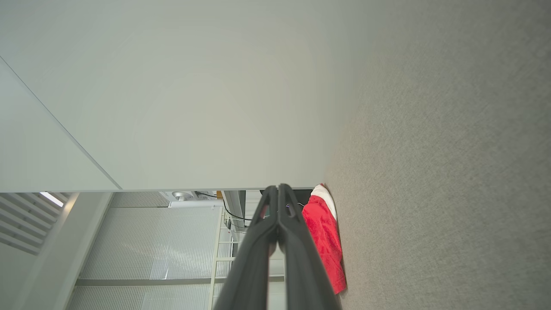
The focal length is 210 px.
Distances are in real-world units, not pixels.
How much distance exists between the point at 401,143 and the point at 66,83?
2.494 ft

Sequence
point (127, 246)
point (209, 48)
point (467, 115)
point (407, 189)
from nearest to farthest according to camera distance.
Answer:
point (467, 115)
point (407, 189)
point (209, 48)
point (127, 246)

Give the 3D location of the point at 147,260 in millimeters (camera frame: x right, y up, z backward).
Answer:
(-1250, -1052, -2053)

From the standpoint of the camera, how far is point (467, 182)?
148mm

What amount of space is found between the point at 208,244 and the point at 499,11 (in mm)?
2465

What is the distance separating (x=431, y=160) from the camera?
18.4 centimetres

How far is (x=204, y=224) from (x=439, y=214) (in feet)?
7.789

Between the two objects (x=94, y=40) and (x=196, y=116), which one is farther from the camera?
(x=196, y=116)

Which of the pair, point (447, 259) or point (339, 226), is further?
point (339, 226)

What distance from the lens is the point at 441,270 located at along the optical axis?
16.9 centimetres

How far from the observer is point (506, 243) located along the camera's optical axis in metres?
0.120

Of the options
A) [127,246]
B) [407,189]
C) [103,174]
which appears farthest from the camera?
[127,246]

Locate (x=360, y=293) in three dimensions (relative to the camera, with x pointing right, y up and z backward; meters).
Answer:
(0.131, -0.213, -0.319)

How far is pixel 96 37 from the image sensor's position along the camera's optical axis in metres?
0.446

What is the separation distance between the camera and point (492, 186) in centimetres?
13.0

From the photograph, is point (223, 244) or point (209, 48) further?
point (223, 244)

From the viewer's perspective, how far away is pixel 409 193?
21.3cm

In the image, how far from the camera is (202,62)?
1.650ft

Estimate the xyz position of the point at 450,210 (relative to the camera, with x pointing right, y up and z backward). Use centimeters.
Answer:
(13.7, -4.4, -16.2)

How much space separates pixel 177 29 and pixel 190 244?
87.08 inches

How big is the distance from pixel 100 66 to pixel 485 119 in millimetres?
689

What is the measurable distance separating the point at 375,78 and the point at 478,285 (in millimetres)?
270

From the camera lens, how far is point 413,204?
20.6cm
